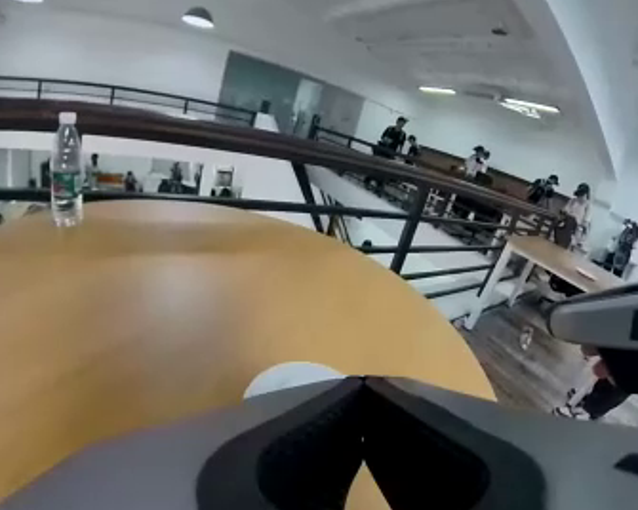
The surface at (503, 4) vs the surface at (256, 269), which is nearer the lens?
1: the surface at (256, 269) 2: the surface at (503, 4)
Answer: 1
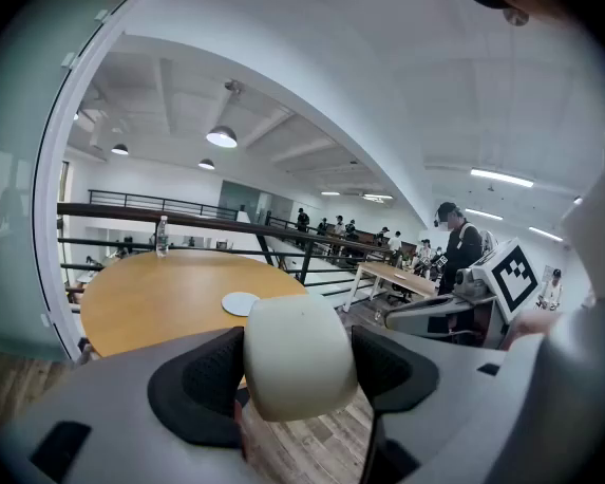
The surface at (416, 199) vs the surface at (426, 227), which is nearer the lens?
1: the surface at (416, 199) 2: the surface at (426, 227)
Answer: 1
